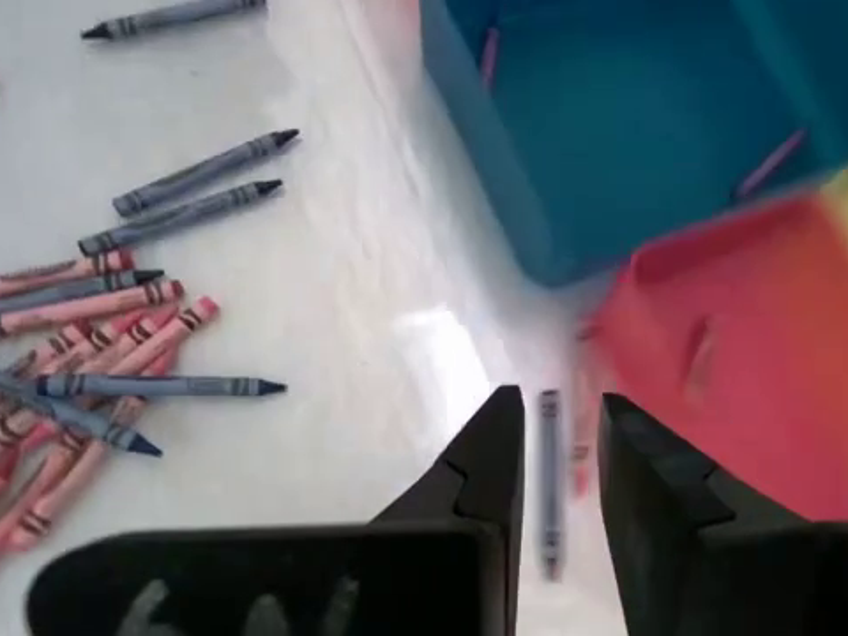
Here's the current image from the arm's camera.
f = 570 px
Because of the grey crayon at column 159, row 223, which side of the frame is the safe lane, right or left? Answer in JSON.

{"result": "right"}

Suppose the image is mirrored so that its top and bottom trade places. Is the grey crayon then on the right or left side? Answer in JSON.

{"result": "left"}

